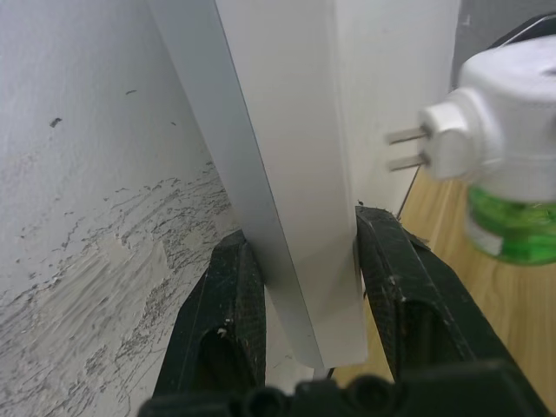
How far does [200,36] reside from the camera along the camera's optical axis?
6.2cm

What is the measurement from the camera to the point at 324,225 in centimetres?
8.1

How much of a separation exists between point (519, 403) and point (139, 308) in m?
0.104

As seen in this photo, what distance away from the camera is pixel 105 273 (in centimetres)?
10.0

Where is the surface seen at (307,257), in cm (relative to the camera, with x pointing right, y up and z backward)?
(0.7, -1.3, -8.6)

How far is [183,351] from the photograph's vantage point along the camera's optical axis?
63mm

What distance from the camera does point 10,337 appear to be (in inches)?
3.25

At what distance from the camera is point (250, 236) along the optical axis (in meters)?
0.087

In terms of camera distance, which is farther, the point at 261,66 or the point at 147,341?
the point at 147,341

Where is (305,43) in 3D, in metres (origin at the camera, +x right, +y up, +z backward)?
(0.005, 0.030, -0.063)

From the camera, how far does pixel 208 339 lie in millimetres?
64

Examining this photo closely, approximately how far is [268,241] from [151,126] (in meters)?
0.049

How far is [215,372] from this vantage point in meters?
0.065

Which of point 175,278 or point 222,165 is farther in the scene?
point 175,278

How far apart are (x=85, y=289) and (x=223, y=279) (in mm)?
49

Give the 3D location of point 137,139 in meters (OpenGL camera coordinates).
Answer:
(-0.040, 0.019, -0.097)

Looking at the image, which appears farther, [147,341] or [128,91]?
[147,341]

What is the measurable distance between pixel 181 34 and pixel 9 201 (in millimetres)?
54

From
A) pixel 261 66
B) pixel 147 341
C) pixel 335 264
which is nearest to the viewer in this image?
pixel 261 66

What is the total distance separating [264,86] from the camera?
67 mm

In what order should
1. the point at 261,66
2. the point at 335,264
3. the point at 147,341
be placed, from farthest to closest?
the point at 147,341 > the point at 335,264 > the point at 261,66

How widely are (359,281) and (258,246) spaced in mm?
30

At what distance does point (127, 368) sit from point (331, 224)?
0.291ft
